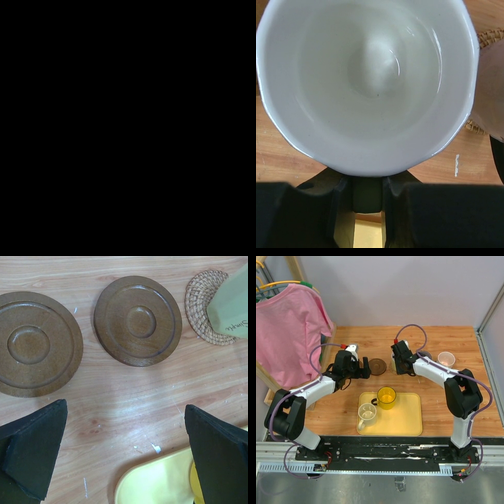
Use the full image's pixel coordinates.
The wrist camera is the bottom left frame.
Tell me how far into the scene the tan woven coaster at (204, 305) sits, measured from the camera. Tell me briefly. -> 10.7 inches or so.
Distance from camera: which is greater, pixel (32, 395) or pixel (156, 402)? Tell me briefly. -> Pixel (156, 402) is farther.
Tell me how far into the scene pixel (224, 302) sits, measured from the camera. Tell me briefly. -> 8.8 inches from the camera.
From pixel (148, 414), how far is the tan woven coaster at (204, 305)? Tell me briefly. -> ~6.6 inches
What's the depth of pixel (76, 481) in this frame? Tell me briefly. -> 8.6 inches or so.
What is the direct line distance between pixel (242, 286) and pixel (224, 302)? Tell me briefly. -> About 1.1 inches.
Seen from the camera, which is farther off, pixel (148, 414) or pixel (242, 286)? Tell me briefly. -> That's pixel (148, 414).
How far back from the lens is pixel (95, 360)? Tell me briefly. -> 9.2 inches from the camera.
